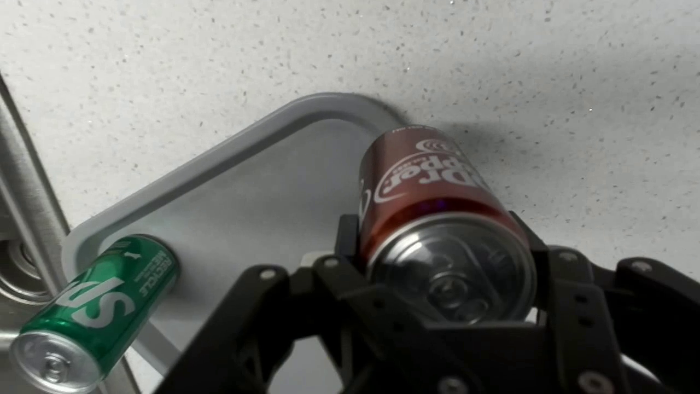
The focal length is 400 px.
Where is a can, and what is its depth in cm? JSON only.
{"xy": [69, 346], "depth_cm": 23.2}
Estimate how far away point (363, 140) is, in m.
0.27
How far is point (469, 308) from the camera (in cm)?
13.2
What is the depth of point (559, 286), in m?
0.10
